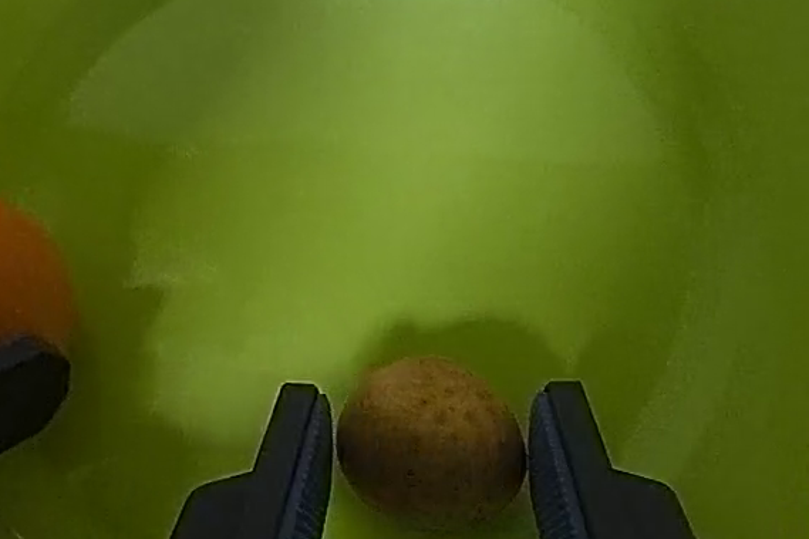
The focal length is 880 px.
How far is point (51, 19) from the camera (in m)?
0.18
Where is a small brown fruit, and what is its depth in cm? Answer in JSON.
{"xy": [428, 441], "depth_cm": 11.6}
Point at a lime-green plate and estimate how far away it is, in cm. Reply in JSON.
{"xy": [341, 76], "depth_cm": 17.4}
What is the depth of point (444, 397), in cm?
12.0
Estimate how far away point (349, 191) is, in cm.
16.3
